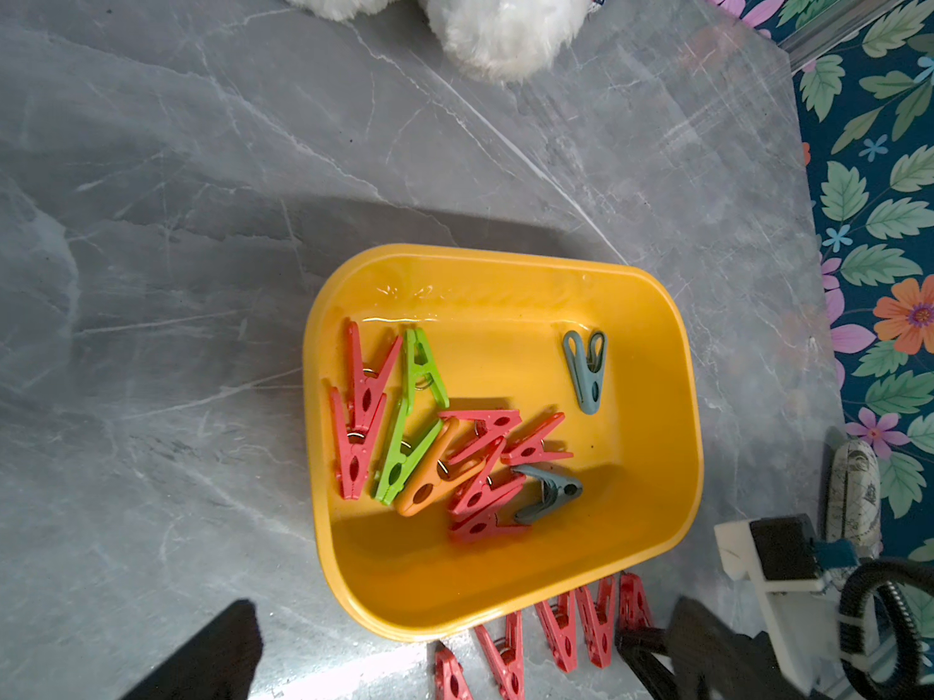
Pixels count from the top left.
With the gripper as reference, the green clothespin near column 398, row 464 sits to the left.
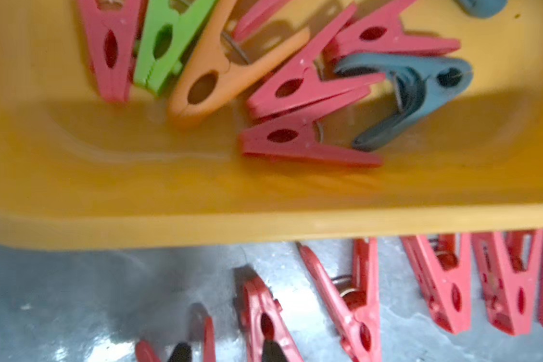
With the gripper as reference, the green clothespin near column 171, row 28 sits to the left.
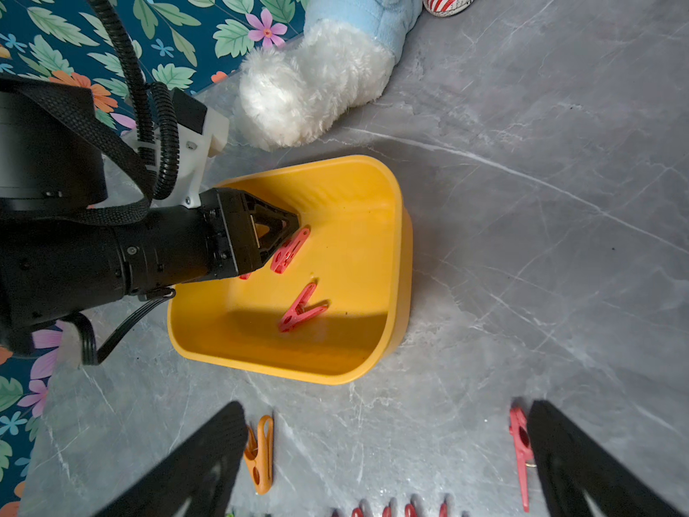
With the gripper as reference, the orange clothespin near column 259, row 447 sits to the left.
